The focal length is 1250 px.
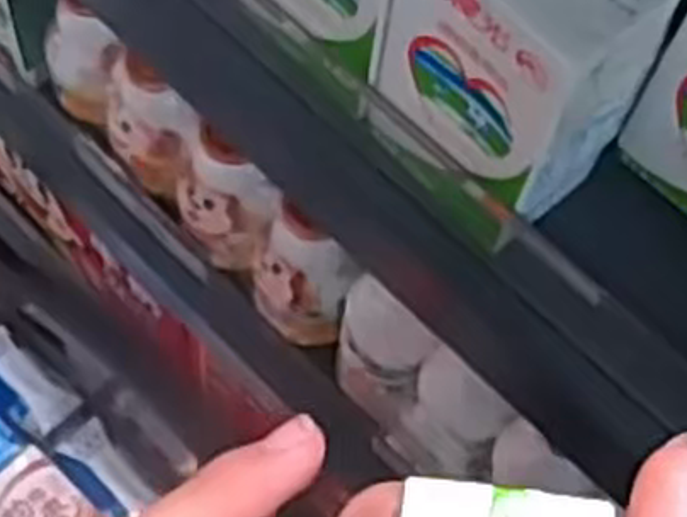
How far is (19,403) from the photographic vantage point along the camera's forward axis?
102.4 cm

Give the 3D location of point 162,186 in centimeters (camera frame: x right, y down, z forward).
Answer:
(-9.8, -3.9, 66.9)

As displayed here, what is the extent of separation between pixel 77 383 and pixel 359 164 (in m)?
0.652

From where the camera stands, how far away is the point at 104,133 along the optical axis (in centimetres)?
68.6

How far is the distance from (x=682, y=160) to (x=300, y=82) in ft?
0.426

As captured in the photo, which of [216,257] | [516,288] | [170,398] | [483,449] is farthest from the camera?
[170,398]

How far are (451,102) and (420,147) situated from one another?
0.032 meters

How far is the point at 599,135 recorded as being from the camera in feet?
1.232

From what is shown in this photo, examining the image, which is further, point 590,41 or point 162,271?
point 162,271

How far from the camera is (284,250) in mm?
621

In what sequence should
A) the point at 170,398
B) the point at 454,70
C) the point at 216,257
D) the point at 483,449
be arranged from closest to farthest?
the point at 454,70
the point at 483,449
the point at 216,257
the point at 170,398

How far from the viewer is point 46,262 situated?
1018 millimetres

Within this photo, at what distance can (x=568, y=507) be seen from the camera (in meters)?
0.244

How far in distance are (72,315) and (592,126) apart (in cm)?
72.1

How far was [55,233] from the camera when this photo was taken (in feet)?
3.217

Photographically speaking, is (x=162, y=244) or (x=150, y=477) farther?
(x=150, y=477)

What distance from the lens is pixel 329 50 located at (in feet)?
1.351

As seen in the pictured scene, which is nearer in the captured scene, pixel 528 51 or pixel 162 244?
pixel 528 51

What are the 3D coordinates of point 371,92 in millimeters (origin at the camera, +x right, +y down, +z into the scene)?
(9, -54, 403)

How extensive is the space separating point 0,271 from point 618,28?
83.9cm

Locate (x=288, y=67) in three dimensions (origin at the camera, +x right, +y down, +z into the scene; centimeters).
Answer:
(-1.9, -6.6, 43.1)

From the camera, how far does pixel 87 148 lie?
27.54 inches

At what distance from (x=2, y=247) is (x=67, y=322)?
0.306ft
